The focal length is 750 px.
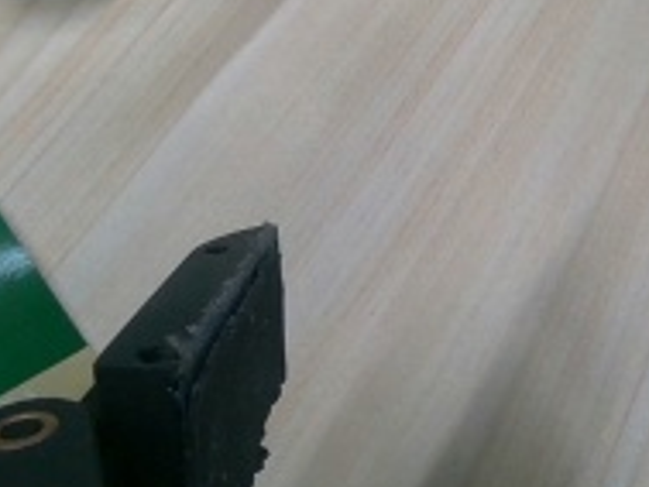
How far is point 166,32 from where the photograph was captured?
167mm

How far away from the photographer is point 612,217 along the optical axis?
147 mm

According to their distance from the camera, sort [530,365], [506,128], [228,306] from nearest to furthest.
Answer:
[228,306]
[530,365]
[506,128]

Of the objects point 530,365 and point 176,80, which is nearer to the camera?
point 530,365

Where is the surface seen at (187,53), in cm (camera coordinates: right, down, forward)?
(-2.8, -4.1, 16.4)

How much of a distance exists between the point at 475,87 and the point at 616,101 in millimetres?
32

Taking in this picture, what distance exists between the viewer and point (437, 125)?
15.6 centimetres

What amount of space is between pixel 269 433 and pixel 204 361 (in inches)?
2.47

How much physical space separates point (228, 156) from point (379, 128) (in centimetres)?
3.1

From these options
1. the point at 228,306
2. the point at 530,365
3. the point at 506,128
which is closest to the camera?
the point at 228,306

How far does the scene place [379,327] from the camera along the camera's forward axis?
13.9 cm

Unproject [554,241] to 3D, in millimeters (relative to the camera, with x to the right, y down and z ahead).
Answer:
(46, 0, 145)

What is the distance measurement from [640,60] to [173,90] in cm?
10.4

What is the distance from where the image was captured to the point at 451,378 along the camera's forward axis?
0.443ft

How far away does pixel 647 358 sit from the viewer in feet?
0.444

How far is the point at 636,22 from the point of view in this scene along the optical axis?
0.167m

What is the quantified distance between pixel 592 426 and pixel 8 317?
10.5cm

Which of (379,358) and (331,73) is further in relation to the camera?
(331,73)

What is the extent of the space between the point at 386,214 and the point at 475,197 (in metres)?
0.019

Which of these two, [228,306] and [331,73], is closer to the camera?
[228,306]

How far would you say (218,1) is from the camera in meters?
0.170

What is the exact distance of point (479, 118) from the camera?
0.157 meters

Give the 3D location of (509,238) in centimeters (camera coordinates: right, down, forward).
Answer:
(3.7, -0.1, 14.6)
